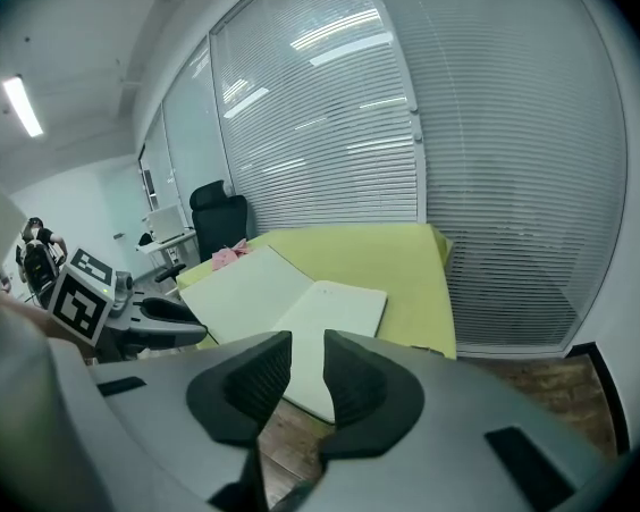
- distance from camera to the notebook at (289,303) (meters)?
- 0.292 meters
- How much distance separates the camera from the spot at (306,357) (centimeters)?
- 19.2 centimeters
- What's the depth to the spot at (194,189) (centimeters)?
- 126.2 centimeters
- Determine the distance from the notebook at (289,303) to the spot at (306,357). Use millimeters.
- 114 millimeters
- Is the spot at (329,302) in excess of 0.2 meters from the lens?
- yes
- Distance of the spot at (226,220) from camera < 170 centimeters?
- yes
